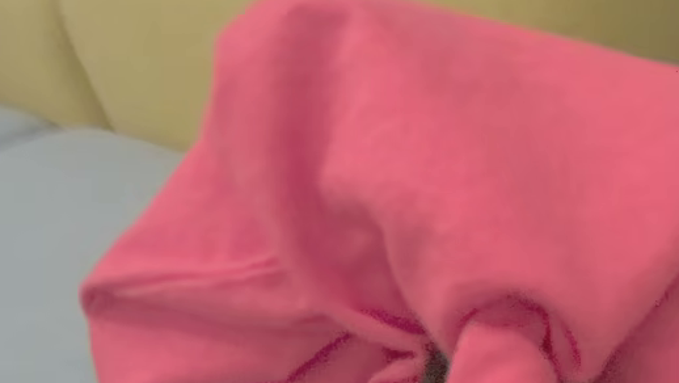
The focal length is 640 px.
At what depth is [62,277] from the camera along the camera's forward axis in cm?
74.4

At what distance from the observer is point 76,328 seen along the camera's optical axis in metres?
0.630

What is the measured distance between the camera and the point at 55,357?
59.3cm

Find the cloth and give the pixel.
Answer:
(497, 172)

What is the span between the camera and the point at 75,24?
4.698ft

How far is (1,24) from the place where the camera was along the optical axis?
167.9 centimetres

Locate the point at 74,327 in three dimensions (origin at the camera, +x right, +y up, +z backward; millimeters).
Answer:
(-234, -125, -631)

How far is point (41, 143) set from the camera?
4.596ft

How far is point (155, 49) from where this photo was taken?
3.843ft

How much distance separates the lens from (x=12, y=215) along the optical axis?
98.5 cm
